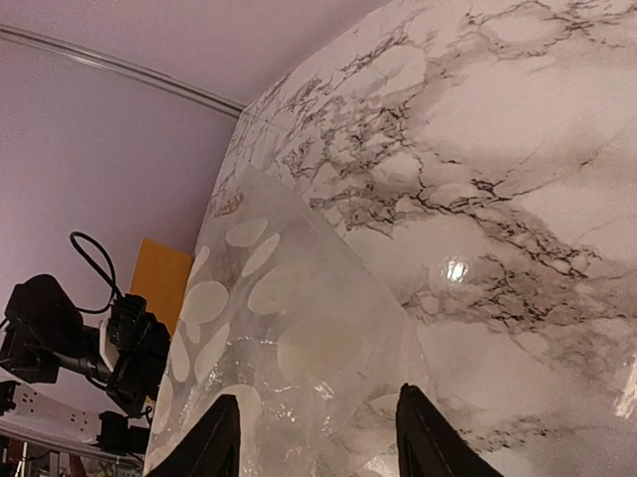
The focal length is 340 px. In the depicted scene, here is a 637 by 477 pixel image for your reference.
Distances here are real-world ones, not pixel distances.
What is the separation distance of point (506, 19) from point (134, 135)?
0.782 metres

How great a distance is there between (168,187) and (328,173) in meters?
0.600

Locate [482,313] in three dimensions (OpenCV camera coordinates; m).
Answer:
(0.068, 0.031, 0.123)

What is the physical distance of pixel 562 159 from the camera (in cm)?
10.6

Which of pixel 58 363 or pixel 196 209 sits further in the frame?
pixel 196 209

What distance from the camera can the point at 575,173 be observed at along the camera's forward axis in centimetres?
10.0

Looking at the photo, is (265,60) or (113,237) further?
(113,237)

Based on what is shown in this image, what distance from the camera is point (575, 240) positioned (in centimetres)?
9.5

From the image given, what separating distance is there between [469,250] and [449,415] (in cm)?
7.1

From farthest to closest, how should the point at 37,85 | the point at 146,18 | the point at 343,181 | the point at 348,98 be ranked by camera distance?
the point at 37,85
the point at 146,18
the point at 348,98
the point at 343,181

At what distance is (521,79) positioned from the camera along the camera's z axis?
13.0 cm

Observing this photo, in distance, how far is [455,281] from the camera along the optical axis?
0.140 meters

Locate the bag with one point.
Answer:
(290, 329)

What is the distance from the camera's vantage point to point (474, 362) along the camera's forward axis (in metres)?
0.119

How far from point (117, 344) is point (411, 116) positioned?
0.927 ft

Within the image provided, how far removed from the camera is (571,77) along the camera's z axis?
4.14 inches

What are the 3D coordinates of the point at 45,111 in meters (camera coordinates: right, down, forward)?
(-0.627, -0.293, 0.606)

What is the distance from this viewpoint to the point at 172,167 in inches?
29.94
